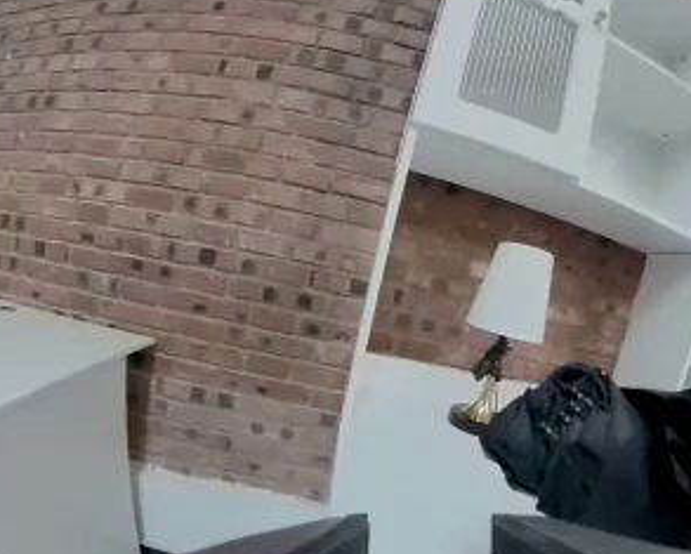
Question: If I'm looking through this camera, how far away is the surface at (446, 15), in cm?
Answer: 53.3 cm

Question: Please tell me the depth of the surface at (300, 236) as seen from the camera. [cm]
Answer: 89.0 cm

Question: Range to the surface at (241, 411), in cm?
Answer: 91.4 cm

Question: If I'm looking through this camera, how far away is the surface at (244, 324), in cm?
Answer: 90.6 cm

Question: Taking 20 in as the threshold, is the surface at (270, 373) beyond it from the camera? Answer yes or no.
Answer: yes

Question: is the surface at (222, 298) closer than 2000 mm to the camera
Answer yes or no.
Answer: yes

